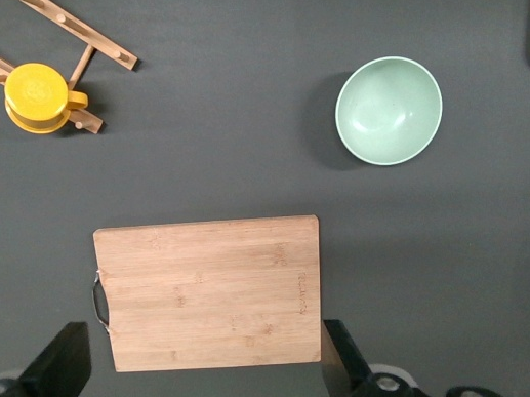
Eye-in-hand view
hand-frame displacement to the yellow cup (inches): left: 8.2, then up: 5.7, then forward: 11.9
